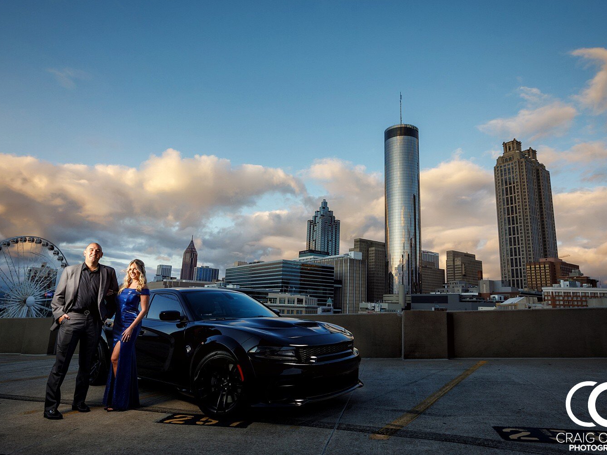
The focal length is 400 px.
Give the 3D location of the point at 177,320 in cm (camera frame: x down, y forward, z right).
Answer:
(114, 481, -153)

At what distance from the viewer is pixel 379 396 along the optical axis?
516 cm

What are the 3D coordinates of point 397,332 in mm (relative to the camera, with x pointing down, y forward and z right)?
(2399, 9107, 2128)

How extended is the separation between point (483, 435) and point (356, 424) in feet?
3.72

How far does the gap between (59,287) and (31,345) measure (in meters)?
9.80

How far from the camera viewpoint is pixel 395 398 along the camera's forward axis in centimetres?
507

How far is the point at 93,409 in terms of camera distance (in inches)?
184

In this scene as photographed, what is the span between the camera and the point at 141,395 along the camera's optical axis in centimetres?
555

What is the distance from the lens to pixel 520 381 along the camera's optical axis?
235 inches

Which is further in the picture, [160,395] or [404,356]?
[404,356]

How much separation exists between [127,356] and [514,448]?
400cm

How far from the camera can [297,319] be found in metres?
5.14

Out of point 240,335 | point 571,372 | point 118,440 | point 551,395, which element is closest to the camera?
point 118,440

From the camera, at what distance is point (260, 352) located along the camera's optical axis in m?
4.03

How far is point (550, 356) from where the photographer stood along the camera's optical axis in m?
8.32

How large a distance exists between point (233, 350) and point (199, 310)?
105cm

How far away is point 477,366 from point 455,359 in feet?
3.42

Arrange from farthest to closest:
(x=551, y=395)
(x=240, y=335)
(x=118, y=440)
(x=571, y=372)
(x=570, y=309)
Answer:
(x=570, y=309) > (x=571, y=372) > (x=551, y=395) > (x=240, y=335) > (x=118, y=440)

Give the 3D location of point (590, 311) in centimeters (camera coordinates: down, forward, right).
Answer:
(171, 832, 582)

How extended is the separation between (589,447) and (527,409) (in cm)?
109

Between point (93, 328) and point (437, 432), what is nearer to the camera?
point (437, 432)

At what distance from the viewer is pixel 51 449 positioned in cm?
332
